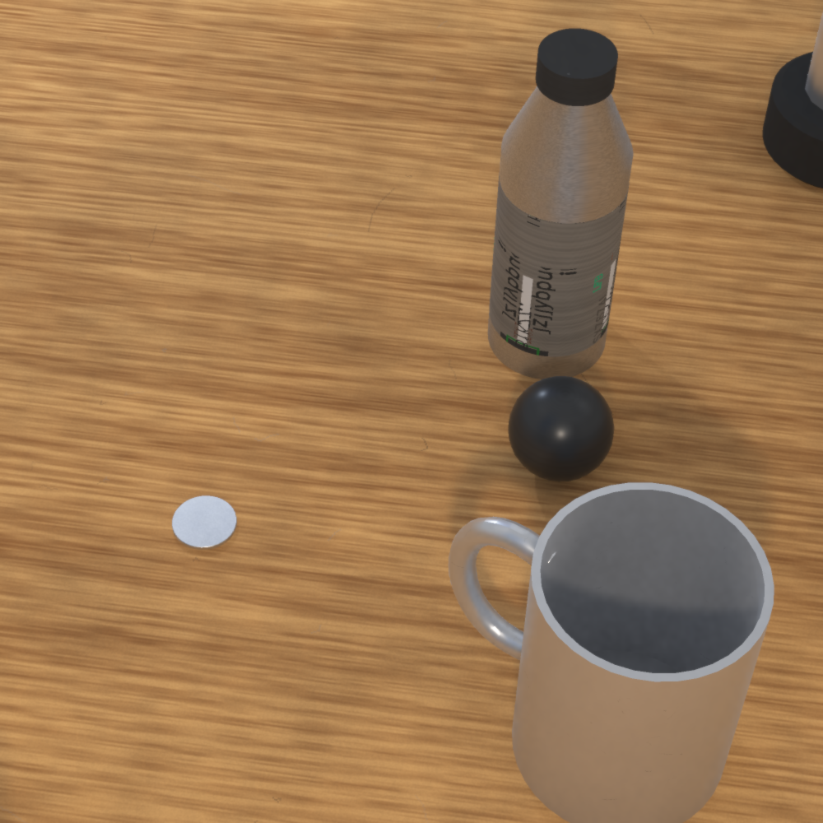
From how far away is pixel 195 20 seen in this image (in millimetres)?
924

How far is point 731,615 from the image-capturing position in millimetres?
615

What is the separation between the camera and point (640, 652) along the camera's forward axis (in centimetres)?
67.1

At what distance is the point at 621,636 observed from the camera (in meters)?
0.666

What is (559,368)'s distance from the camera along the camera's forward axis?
0.761 m

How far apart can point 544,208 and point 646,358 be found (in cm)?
11.2

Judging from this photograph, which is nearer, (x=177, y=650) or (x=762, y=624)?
(x=762, y=624)

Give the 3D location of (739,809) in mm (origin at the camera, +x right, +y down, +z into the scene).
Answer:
(117, 142, 635)

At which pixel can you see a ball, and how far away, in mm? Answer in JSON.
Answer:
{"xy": [560, 429], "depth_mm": 699}

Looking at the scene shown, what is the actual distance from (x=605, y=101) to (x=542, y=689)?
0.228 m

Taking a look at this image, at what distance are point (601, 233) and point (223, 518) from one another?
0.618 ft

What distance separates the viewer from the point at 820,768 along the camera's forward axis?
2.121ft

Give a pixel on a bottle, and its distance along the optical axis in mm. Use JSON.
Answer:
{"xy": [560, 211], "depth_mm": 692}

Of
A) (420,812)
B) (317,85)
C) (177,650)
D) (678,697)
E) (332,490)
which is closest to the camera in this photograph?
(678,697)

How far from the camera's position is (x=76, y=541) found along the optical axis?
70.6 cm

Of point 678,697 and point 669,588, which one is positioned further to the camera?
point 669,588

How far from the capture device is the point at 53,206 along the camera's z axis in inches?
32.70

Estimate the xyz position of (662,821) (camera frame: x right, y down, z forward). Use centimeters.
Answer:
(8.8, 14.3, 62.2)

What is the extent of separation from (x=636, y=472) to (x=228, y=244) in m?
0.220
